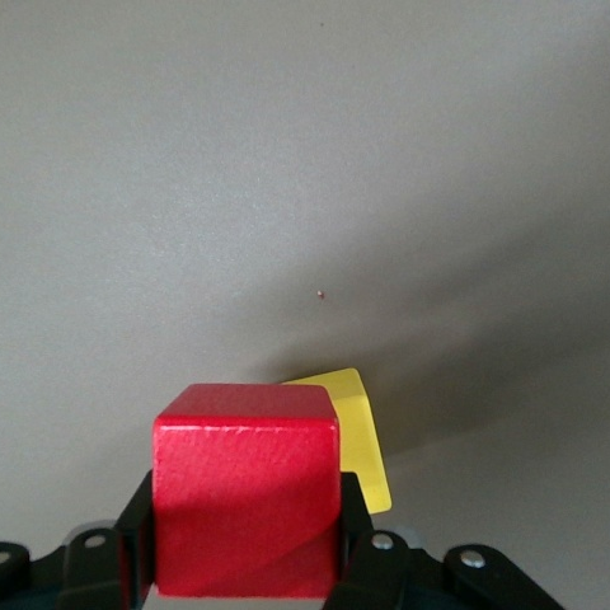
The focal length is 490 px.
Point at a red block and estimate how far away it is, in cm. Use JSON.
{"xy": [245, 454], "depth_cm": 13.0}
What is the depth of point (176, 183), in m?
0.24
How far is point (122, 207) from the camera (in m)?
0.24
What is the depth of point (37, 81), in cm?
23.4
